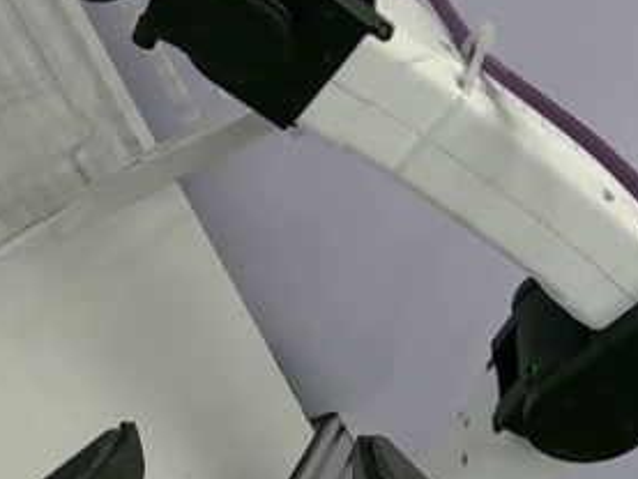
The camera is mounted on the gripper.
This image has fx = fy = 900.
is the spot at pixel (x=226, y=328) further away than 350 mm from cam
Yes
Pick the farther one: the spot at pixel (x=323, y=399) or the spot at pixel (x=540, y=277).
The farther one is the spot at pixel (x=323, y=399).
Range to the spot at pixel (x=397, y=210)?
Around 850 mm.
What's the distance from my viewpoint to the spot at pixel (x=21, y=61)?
Its depth is about 715 mm.
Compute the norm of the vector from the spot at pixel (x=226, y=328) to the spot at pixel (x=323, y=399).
Straight line: 162 mm.
